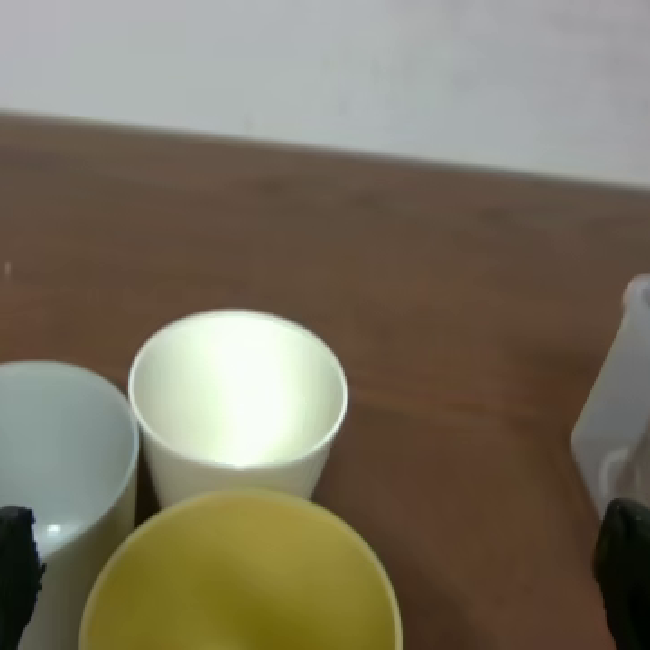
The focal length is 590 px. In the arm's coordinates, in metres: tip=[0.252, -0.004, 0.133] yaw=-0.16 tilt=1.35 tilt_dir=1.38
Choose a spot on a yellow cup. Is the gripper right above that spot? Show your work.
Yellow cup: pixel (242, 571)
Where the gripper would land: below the picture
Error right in the picture ≈ -0.007 m
Error up in the picture ≈ 0.042 m
Picture right, in the arm's axes = (cos(yaw), sin(yaw)) = (cos(-0.16), sin(-0.16)) = (0.987, -0.159)
Picture up, in the arm's axes = (-sin(yaw), cos(yaw)) = (0.159, 0.987)
Move = error right × picture right + error up × picture up = -0.007 × (0.987, -0.159) + 0.042 × (0.159, 0.987) = (0.000, 0.043) m
Target = tip + move = (0.252, -0.004) + (0.000, 0.043) = (0.252, 0.039) m
Distance to move = √(0.000² + 0.043²) = 0.043 m
Lined up (within 0.02 m)? 0.043 ≥ 0.02, so no
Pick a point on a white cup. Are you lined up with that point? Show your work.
White cup: pixel (18, 434)
Where the gripper would land: below the picture
Error right in the picture ≈ -0.093 m
Error up in the picture ≈ 0.088 m
Picture right, in the arm's axes = (cos(yaw), sin(yaw)) = (cos(-0.16), sin(-0.16)) = (0.987, -0.159)
Picture up, in the arm's axes = (-sin(yaw), cos(yaw)) = (0.159, 0.987)
Move = error right × picture right + error up × picture up = -0.093 × (0.987, -0.159) + 0.088 × (0.159, 0.987) = (-0.078, 0.102) m
Target = tip + move = (0.252, -0.004) + (-0.078, 0.102) = (0.174, 0.098) m
Distance to move = √((-0.078)² + 0.102²) = 0.128 m
Lined up (within 0.02 m)? 0.128 ≥ 0.02, so no
